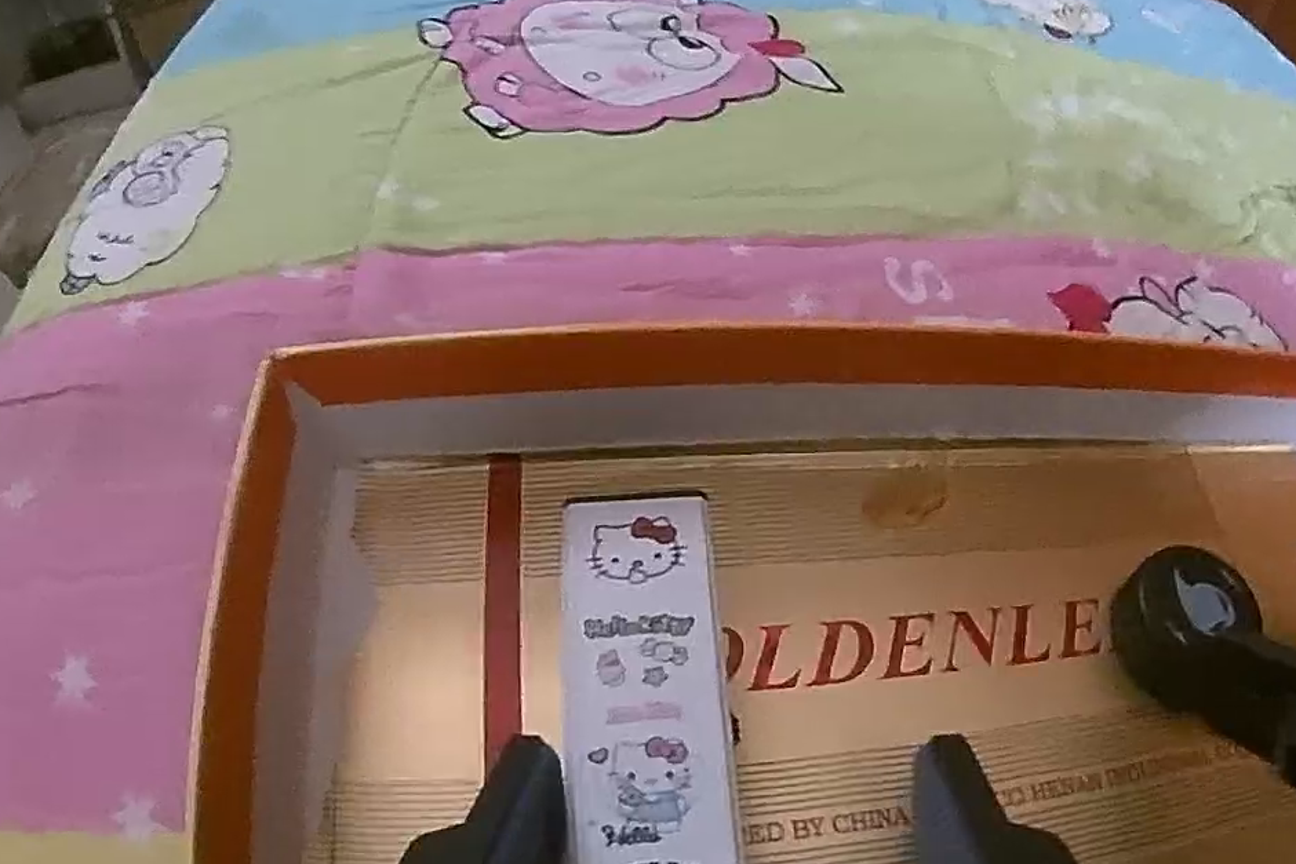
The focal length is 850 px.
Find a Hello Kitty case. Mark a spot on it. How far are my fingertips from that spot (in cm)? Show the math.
Where the fingertips would meet: pixel (741, 758), depth ≈ 13.1 cm
Hello Kitty case: pixel (655, 859), depth ≈ 10.7 cm
Forward = object depth - fingertip depth = 10.7 - 13.1 = -2.4 cm
Right of the fingertips ≈ -1.1 cm
Down from the fingertips ≈ 0.8 cm
Distance = √(forward² + right² + down²) = √((-2.4)² + (-1.1)² + 0.8²) = 2.8 cm
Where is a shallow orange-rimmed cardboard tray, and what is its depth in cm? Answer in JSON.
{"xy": [939, 510], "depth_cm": 15.8}
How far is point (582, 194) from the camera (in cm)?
19.7
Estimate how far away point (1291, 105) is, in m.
0.308
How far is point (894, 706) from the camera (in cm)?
13.7
